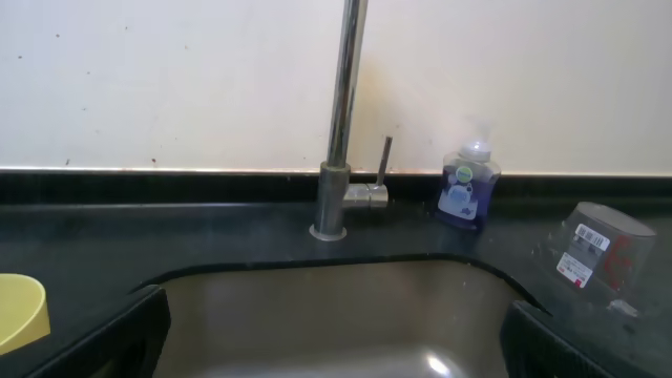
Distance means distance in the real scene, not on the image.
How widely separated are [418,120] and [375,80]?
3.80 inches

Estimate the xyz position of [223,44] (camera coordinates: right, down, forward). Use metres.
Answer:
(-0.135, -0.180, 0.416)

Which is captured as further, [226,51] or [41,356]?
[226,51]

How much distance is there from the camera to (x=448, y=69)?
51.1 centimetres

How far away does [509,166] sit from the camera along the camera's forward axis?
61.5cm

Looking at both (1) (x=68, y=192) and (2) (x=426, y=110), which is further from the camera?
(2) (x=426, y=110)

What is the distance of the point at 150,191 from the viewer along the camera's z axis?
0.455 m

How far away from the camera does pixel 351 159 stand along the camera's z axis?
53.0 centimetres

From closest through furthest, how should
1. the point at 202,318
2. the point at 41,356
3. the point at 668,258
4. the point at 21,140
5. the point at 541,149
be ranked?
the point at 41,356, the point at 202,318, the point at 21,140, the point at 668,258, the point at 541,149

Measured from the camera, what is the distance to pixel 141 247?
0.383 metres

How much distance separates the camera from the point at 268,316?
39.7 centimetres

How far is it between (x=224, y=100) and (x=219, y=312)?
26.0 centimetres

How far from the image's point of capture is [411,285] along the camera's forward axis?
439 mm

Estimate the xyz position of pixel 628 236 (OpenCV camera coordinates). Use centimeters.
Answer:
(32.0, 4.8, 37.1)

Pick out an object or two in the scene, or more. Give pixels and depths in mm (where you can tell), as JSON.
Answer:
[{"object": "blue soap bottle", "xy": [467, 189], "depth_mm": 493}, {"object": "faucet", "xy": [341, 117], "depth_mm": 384}, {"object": "clear cup", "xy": [599, 252]}]

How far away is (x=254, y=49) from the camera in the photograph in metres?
0.427

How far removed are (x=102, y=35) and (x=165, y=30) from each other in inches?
2.64

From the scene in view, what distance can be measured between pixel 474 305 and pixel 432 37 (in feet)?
1.212
